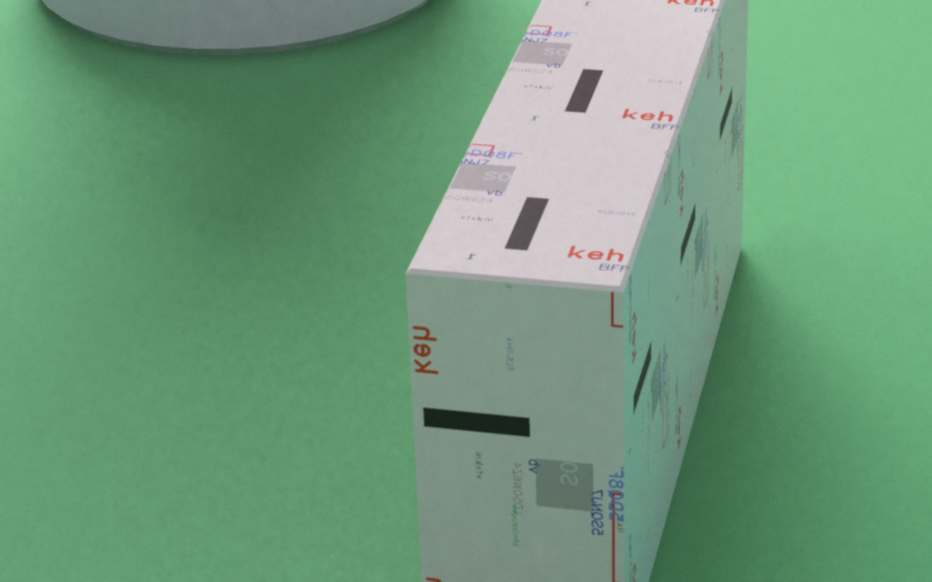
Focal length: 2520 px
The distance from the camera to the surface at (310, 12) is 74 centimeters.
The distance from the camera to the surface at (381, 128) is 70 centimeters.
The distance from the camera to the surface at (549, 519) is 48 centimeters.
